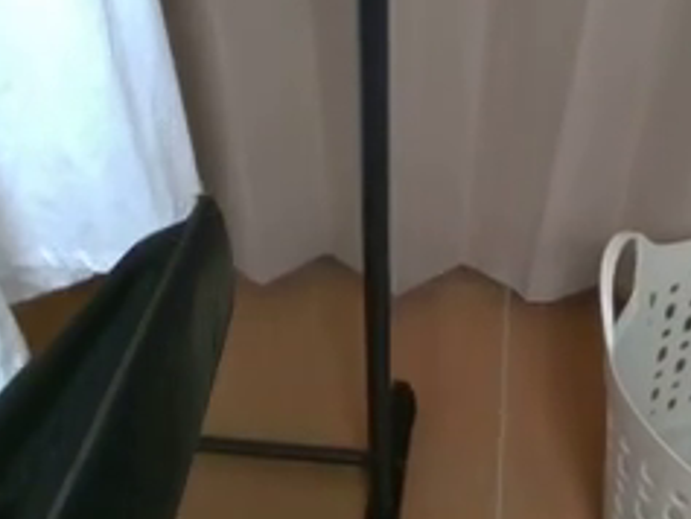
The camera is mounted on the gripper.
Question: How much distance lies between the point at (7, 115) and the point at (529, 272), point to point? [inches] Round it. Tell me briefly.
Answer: Somewhere around 28 inches.

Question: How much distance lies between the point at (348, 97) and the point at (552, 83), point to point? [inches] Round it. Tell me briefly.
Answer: Somewhere around 10 inches.

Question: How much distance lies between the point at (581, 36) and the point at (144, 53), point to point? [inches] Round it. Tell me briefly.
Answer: Somewhere around 19 inches.

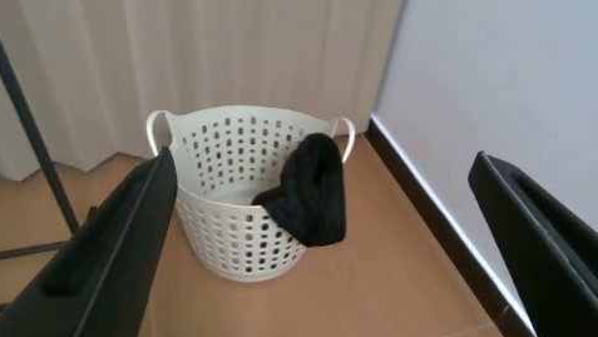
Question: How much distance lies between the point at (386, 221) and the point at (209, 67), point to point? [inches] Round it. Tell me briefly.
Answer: Somewhere around 28 inches.

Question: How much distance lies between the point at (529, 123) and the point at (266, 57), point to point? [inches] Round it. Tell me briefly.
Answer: Somewhere around 29 inches.

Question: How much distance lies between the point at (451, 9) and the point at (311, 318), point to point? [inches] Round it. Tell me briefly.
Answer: Somewhere around 34 inches.

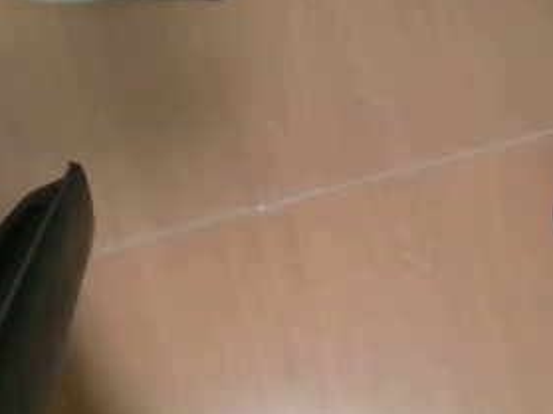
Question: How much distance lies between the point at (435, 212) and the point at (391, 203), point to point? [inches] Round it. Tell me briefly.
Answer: Somewhere around 2 inches.

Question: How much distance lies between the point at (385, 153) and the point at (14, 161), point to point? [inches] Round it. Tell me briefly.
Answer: Somewhere around 16 inches.

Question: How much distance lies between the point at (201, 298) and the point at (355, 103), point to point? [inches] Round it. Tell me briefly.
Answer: Somewhere around 11 inches.

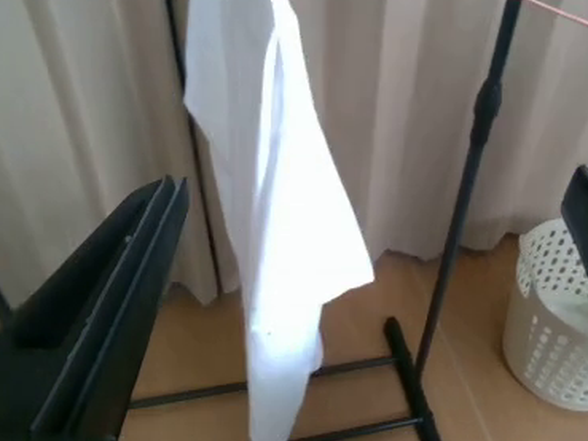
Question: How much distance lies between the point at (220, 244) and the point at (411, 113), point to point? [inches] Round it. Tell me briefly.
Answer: Somewhere around 23 inches.

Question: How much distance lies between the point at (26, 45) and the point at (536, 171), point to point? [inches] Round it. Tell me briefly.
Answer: Somewhere around 49 inches.

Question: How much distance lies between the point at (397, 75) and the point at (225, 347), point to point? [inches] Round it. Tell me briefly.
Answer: Somewhere around 32 inches.

